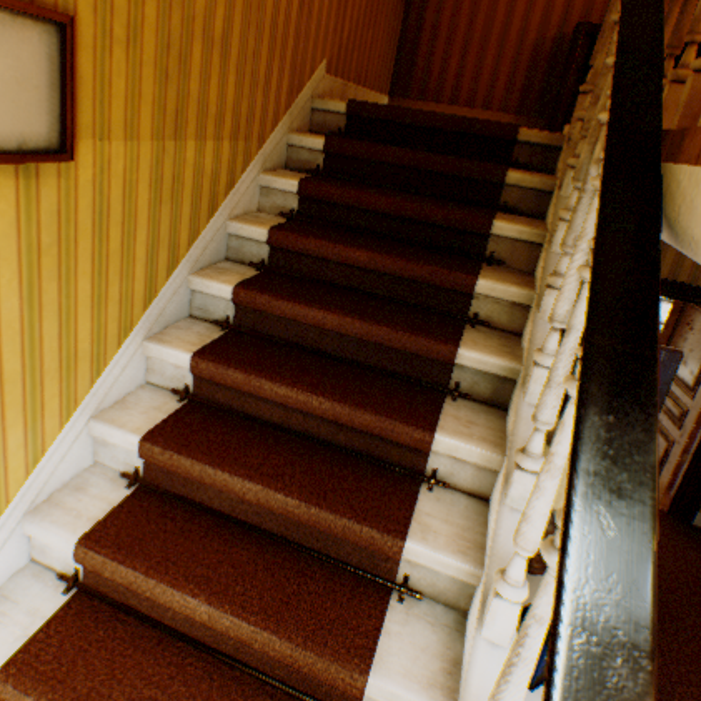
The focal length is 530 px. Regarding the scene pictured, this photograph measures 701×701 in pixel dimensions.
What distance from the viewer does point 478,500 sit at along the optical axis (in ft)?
7.11

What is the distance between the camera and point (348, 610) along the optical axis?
1.86 metres

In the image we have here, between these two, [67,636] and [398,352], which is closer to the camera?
[67,636]

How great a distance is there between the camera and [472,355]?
230cm

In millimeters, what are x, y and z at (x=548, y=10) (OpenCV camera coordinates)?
(1769, -3072, 4676)

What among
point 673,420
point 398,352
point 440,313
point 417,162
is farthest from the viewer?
point 673,420

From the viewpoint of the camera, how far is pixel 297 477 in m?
2.05

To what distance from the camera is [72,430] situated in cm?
206

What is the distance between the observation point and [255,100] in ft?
8.84

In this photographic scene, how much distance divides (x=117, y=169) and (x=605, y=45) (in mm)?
2540

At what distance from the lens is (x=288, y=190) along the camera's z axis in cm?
296

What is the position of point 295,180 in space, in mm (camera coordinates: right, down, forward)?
(-320, -971, 2926)

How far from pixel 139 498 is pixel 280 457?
58cm

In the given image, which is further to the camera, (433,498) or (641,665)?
(433,498)

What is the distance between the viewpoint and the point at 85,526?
6.40ft

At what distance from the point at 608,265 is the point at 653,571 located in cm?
65

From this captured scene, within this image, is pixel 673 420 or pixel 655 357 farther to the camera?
pixel 673 420

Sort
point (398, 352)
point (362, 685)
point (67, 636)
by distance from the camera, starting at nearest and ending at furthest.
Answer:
point (362, 685)
point (67, 636)
point (398, 352)

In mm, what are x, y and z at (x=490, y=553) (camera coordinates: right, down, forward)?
(444, 649, 1840)

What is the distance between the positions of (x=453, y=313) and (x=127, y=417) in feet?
5.11

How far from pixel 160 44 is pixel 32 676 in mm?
2191

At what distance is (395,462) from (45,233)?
154cm

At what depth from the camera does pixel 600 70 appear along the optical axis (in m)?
2.53
